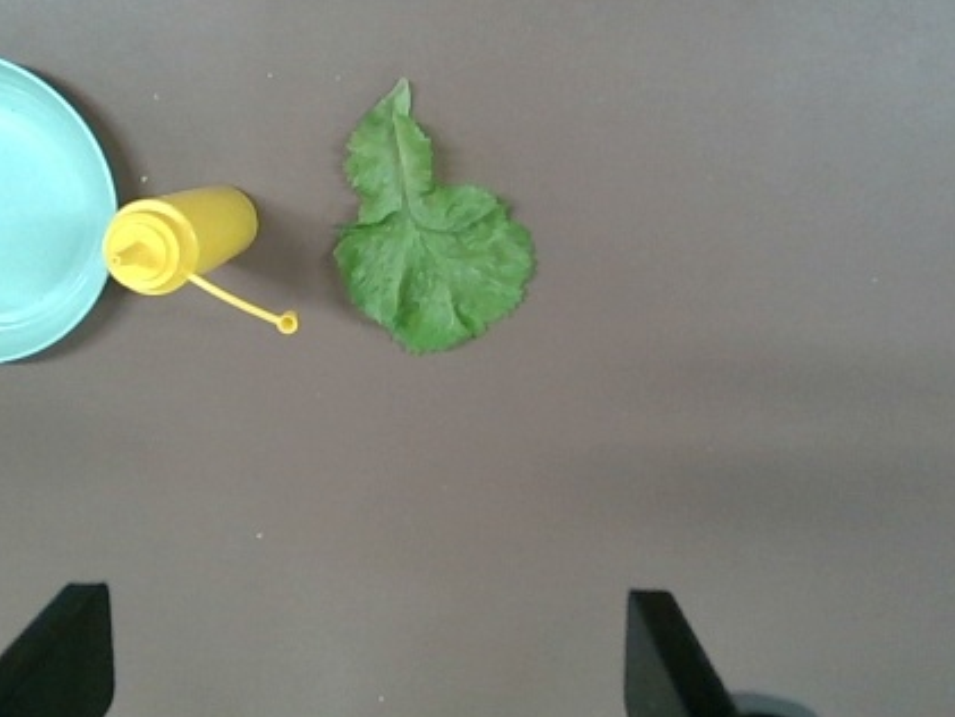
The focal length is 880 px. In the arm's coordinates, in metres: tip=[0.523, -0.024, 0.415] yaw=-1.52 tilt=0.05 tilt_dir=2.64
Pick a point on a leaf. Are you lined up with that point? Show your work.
Leaf: pixel (436, 264)
Spot straight below the gripper: (429, 280)
Error right in the image ≈ 0.005 m
Error up in the image ≈ 0.011 m
Image right, in the arm's axes = (cos(yaw), sin(yaw)) = (cos(-1.52), sin(-1.52)) = (0.051, -0.999)
Image up, in the arm's axes = (-sin(yaw), cos(yaw)) = (0.999, 0.051)
Move = error right * image right + error up * image up = 0.005 * (0.051, -0.999) + 0.011 * (0.999, 0.051) = (0.011, -0.004) m
Target = tip + move = (0.523, -0.024) + (0.011, -0.004) = (0.534, -0.028) m
Distance to move = sqrt(0.011^2 + (-0.004)^2) = 0.012 m
Lined up (within 0.02 m)? 0.012 < 0.02, so yes
